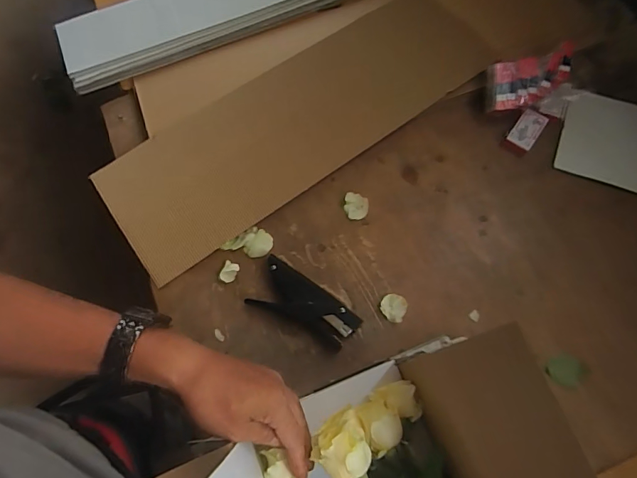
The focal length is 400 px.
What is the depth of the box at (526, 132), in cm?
62.1
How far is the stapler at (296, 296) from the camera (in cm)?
53.9
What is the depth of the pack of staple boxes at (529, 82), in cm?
62.2
